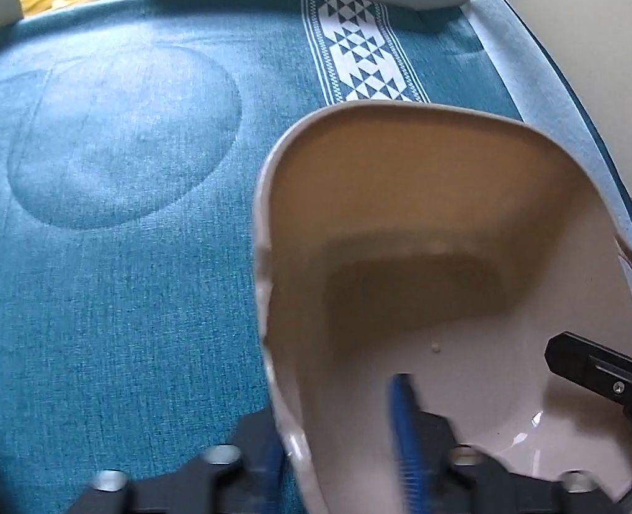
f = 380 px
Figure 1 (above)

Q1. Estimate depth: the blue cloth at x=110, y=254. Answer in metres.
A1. 0.140

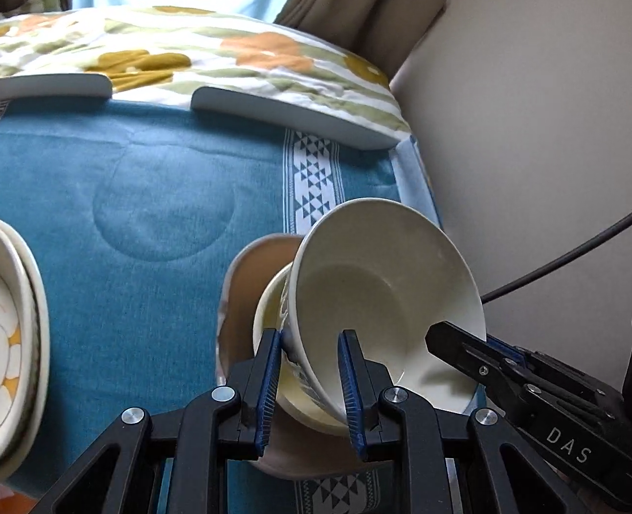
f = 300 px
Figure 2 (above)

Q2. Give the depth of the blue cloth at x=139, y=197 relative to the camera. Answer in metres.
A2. 0.217

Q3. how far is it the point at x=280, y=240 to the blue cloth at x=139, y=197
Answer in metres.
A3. 0.133

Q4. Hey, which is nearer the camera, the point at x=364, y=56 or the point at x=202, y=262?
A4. point at x=202, y=262

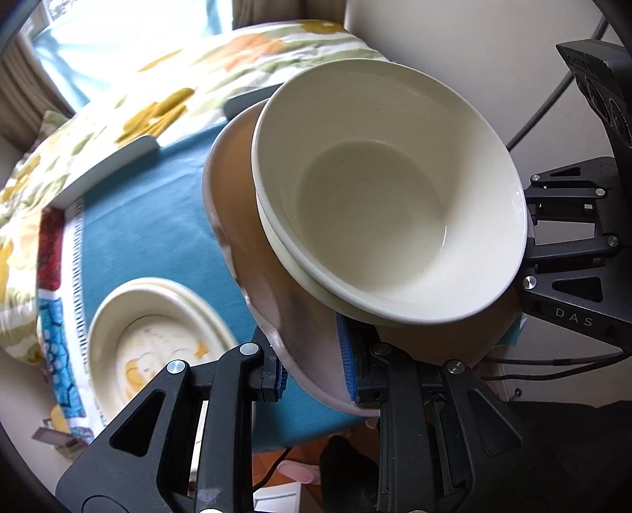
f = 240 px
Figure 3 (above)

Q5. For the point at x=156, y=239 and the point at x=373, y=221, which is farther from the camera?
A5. point at x=156, y=239

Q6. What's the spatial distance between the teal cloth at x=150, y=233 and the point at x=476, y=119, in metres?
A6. 0.320

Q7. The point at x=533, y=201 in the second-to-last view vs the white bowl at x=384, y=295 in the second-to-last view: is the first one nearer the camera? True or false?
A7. false

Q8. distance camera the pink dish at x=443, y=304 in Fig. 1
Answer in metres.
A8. 0.154

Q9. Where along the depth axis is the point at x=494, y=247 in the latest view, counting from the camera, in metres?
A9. 0.088

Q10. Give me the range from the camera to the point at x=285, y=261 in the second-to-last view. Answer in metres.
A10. 0.194

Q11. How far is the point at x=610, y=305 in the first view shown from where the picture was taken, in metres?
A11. 0.123

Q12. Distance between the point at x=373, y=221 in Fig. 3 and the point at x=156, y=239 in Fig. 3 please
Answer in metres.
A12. 0.242

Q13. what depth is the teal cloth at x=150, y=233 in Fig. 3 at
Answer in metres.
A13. 0.238

